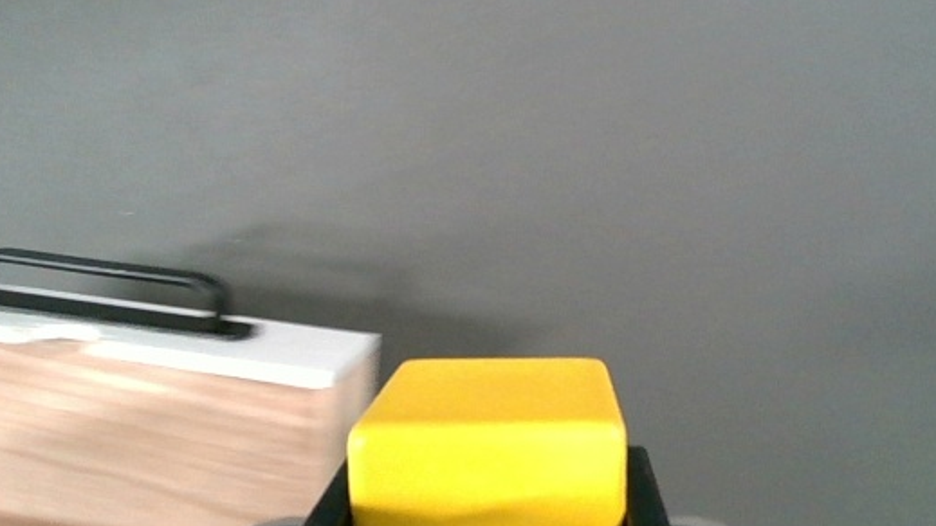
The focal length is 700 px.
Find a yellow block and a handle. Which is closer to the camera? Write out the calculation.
Yellow block: pixel (486, 463), depth ≈ 11.9 cm
Handle: pixel (213, 292), depth ≈ 41.6 cm
Comparison: 11.9 < 41.6
Closer to the camera: yellow block
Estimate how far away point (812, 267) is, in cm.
52.3
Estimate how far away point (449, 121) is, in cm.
52.4
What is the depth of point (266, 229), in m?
0.552
